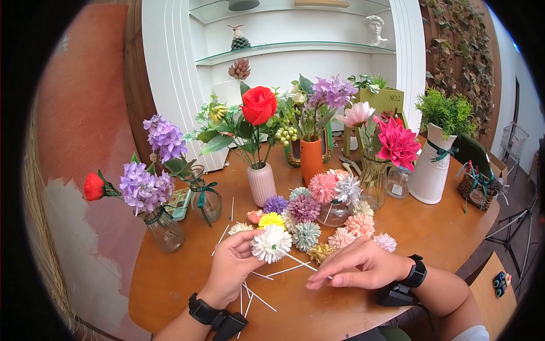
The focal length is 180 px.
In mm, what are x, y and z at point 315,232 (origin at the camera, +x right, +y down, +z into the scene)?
(60, 108, 329)

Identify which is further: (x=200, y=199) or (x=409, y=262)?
(x=200, y=199)

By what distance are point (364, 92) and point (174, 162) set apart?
0.541 meters

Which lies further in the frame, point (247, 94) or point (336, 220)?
point (336, 220)

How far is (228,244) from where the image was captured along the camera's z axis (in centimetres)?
25.0

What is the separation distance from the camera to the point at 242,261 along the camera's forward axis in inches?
9.47

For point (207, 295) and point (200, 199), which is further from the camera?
point (200, 199)

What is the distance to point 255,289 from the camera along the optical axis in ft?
0.912

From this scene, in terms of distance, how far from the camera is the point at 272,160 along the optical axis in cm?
60.8

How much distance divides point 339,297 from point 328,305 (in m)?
0.024

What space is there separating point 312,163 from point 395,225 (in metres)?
0.275

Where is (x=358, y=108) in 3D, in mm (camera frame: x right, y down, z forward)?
(155, -146, 322)

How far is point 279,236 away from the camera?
264 millimetres

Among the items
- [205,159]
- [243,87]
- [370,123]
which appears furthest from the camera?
[205,159]

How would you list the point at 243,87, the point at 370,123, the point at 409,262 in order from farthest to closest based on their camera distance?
the point at 370,123 → the point at 243,87 → the point at 409,262

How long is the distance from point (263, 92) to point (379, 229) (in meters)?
0.378

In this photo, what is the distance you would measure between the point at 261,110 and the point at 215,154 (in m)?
0.426

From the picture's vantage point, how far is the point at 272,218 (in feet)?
1.204

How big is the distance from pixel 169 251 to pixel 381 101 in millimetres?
750

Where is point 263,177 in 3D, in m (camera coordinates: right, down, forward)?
(-0.050, -0.002, 0.404)

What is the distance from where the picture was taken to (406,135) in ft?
0.884

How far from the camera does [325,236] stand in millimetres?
363

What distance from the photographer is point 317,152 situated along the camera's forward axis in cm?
45.5
